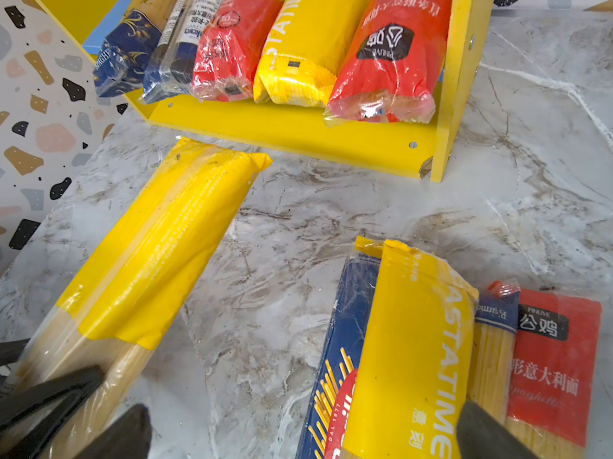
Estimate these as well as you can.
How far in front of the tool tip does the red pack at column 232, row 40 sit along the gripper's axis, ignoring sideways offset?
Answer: 247mm.
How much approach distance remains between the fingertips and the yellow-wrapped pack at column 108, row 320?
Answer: 91mm.
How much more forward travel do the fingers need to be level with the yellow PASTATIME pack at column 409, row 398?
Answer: 86mm.
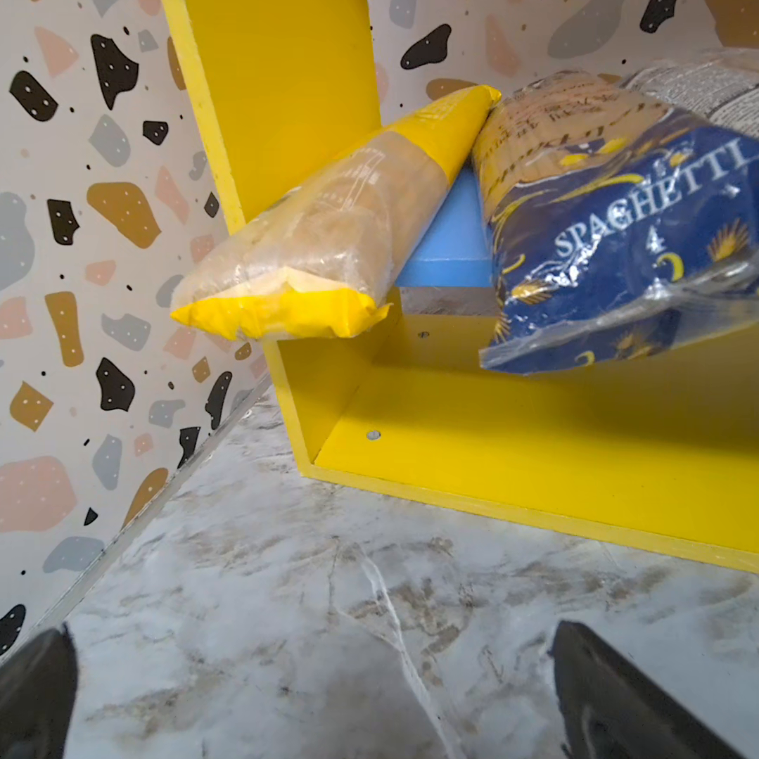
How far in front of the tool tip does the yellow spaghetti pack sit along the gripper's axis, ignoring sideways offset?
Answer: 94mm.
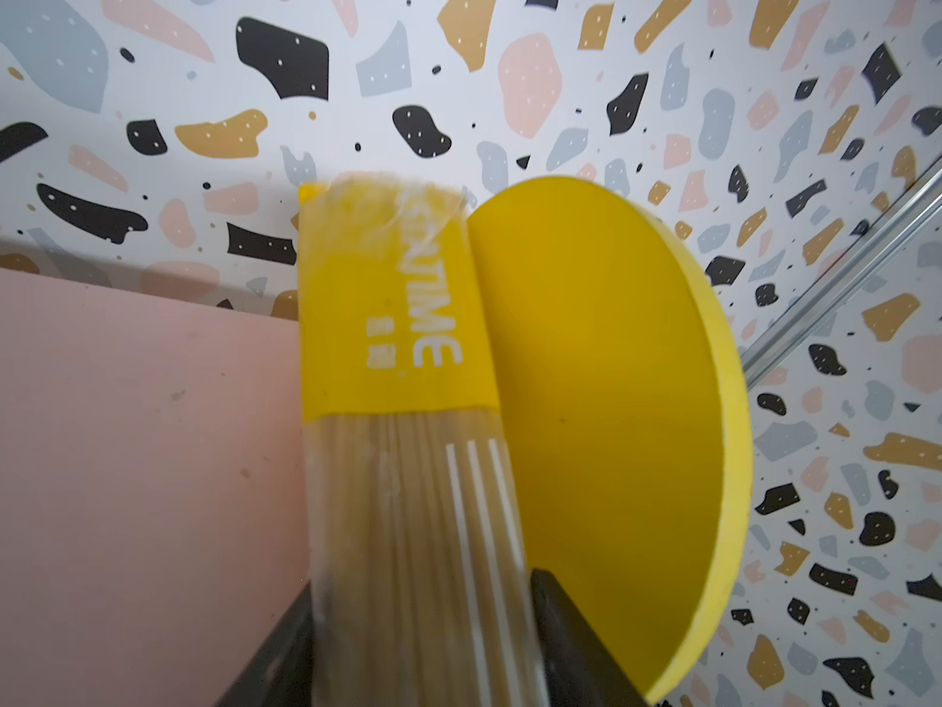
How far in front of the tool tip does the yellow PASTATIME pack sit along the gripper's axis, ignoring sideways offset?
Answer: 32mm.
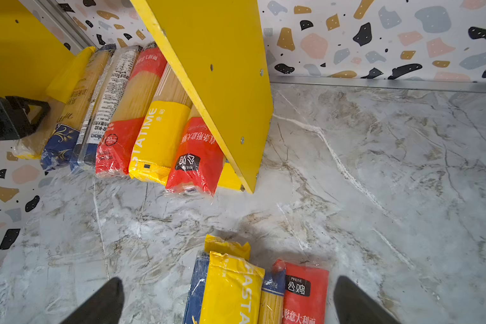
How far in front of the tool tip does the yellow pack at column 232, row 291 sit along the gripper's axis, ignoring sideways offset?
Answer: 134mm.
